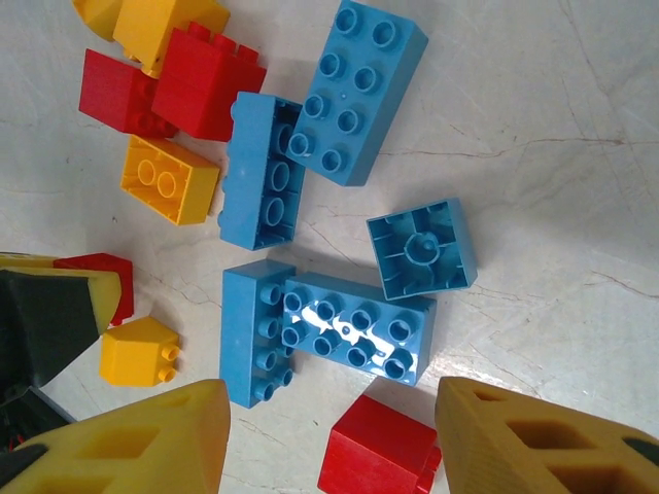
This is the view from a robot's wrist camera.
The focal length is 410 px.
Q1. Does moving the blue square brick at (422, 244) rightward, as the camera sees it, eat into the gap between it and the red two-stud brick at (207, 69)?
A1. no

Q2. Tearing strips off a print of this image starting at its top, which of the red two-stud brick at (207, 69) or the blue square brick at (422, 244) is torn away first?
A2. the red two-stud brick

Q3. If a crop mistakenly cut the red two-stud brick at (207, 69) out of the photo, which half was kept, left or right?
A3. right

